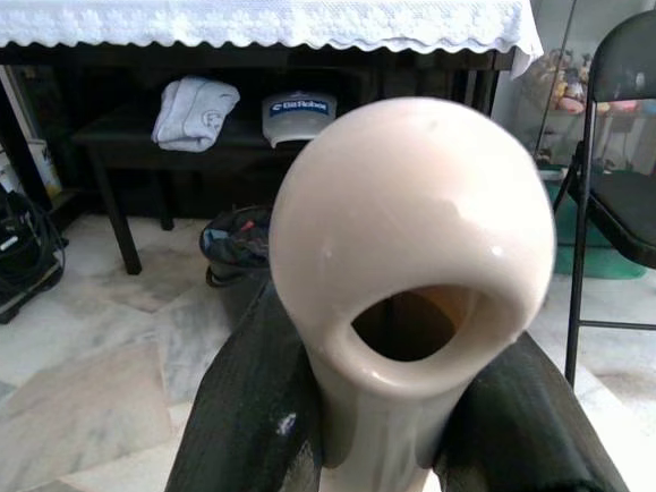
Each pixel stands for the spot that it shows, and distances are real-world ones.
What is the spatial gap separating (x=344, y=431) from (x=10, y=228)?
135.6 centimetres

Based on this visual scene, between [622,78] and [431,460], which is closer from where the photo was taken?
[431,460]

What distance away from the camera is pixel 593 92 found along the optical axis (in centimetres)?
92.2

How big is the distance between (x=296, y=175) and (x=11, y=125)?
1551mm

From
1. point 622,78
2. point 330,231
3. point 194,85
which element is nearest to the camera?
point 330,231

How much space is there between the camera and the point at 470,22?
0.995 metres

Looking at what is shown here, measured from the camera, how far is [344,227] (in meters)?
0.060

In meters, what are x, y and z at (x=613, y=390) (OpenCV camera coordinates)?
(0.623, 0.315, 0.995)

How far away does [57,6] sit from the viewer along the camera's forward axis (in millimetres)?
1012

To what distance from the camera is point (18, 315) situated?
3.967 feet

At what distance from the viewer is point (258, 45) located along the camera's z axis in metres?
1.040

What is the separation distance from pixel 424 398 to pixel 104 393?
1.110 meters

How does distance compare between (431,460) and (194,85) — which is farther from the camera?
(194,85)

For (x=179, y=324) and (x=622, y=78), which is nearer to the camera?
(x=622, y=78)

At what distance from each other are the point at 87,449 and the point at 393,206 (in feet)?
3.449

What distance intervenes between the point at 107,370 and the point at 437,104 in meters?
1.163

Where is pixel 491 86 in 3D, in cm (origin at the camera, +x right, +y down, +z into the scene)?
(39.8, -38.8, 111.9)

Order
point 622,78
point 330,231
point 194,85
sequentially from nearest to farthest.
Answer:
point 330,231 < point 622,78 < point 194,85

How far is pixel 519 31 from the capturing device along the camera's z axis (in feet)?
3.140

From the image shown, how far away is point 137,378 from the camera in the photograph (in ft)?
3.415

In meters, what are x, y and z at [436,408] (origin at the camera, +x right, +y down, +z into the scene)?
(0.015, 0.022, 0.062)

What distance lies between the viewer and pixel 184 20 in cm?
101.7

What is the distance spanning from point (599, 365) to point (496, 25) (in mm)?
801
